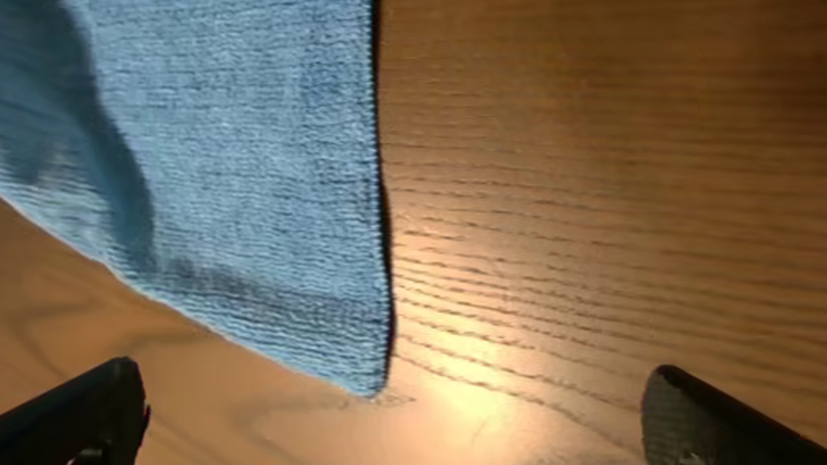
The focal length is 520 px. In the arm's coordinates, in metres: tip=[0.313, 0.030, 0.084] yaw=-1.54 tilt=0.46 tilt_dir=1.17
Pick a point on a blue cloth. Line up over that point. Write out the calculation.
Blue cloth: at (130, 67)
Going straight down, the gripper lands at: (503, 257)
Error right in the picture ≈ -0.171 m
Error up in the picture ≈ 0.065 m
Picture right, in the arm's axes = (cos(yaw), sin(yaw)) = (cos(-1.54), sin(-1.54)) = (0.031, -1.000)
Picture up, in the arm's axes = (-sin(yaw), cos(yaw)) = (1.000, 0.031)
Move = error right × picture right + error up × picture up = -0.171 × (0.031, -1.000) + 0.065 × (1.000, 0.031) = (0.060, 0.173) m
Goal = tip + move = (0.313, 0.030) + (0.060, 0.173) = (0.373, 0.203) m
Distance to move = √(0.060² + 0.173²) = 0.183 m
Already lined up (within 0.02 m)? 0.183 ≥ 0.02, so no
